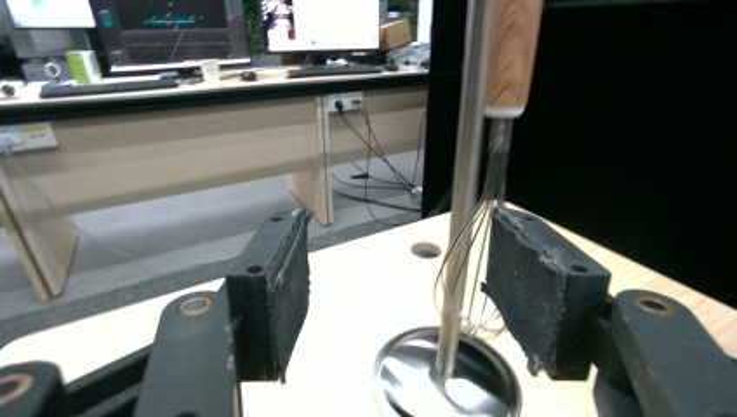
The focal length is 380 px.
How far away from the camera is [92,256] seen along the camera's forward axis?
1.697 m

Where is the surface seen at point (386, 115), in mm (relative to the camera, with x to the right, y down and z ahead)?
(91, -473, 1911)

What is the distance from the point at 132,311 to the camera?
473 mm

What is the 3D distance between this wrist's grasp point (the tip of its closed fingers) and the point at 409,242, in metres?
0.534

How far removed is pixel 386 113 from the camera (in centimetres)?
190.8

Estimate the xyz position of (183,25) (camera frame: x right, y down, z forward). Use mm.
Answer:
(-812, -805, 1640)

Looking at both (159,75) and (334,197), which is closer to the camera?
(159,75)

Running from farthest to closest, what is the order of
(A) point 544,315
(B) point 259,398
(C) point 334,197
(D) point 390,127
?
1. (C) point 334,197
2. (D) point 390,127
3. (B) point 259,398
4. (A) point 544,315

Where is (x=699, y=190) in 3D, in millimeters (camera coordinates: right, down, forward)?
(885, -50, 1001)

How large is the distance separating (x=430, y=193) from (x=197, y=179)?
3.351 feet

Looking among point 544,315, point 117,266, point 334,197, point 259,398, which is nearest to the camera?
point 544,315

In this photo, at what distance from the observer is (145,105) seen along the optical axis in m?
1.143

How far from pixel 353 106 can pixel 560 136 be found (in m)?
0.908

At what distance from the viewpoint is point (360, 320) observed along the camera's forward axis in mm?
469

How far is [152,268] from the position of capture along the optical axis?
64.26 inches

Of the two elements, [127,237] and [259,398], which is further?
[127,237]

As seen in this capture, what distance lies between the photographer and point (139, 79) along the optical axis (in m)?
1.636

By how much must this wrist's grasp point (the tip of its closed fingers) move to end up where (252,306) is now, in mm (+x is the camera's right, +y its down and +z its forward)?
(-32, 11, -42)

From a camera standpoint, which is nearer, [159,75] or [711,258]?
[711,258]

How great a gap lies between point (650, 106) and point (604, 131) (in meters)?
0.142

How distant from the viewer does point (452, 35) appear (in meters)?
1.491

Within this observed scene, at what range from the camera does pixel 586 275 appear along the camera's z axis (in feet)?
0.233

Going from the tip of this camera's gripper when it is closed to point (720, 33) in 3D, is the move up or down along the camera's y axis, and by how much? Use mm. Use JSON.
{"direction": "up", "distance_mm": 431}

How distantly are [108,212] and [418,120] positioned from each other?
1775mm

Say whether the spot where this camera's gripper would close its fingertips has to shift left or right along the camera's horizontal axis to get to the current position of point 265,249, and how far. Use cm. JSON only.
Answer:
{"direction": "left", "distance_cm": 3.2}

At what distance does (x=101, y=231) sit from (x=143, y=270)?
0.479 metres

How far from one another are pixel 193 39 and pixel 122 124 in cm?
56.2
